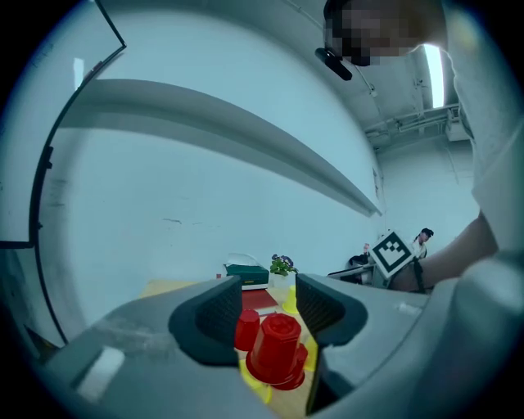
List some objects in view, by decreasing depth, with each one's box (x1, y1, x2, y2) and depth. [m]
1. potted purple flower: [269, 254, 298, 288], 0.481 m
2. dark green box: [225, 264, 269, 290], 0.393 m
3. red book: [242, 290, 278, 316], 0.339 m
4. yellow plastic cup: [282, 286, 299, 314], 0.338 m

